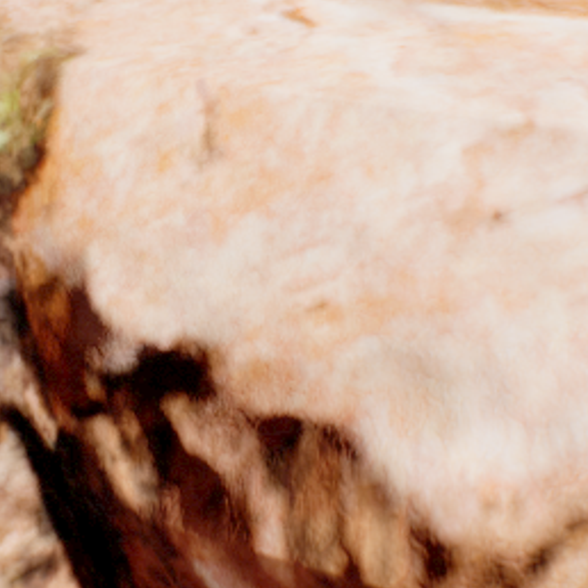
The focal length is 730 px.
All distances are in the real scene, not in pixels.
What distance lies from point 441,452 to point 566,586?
68cm

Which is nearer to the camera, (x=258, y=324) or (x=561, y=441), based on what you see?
(x=561, y=441)

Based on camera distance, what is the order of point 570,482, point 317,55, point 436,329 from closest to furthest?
1. point 570,482
2. point 436,329
3. point 317,55

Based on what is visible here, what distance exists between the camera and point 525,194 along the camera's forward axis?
371 centimetres

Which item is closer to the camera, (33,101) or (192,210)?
(192,210)

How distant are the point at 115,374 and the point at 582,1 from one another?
404 cm

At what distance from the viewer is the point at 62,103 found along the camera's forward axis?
4.91 m

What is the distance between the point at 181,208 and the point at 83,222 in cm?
76

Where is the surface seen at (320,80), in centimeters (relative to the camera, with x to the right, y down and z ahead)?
(14, -130, 434)

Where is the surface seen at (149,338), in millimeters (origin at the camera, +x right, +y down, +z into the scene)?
(-899, 253, 4404)

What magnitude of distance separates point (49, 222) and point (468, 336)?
9.29 feet

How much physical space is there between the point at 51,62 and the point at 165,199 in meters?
1.55

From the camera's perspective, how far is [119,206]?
15.1ft

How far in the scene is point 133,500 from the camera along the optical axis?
431 cm

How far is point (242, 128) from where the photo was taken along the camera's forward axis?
4.34m

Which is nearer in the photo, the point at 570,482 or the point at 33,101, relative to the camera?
the point at 570,482

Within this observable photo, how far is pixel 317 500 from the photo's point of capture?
12.3 ft

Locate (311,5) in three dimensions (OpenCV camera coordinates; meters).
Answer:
(0.11, -2.20, 5.38)

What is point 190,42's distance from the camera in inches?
202

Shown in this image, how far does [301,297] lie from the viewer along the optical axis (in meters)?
4.07

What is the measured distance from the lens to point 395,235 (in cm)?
392

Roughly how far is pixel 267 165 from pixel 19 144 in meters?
2.07

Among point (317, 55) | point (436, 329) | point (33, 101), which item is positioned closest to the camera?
point (436, 329)
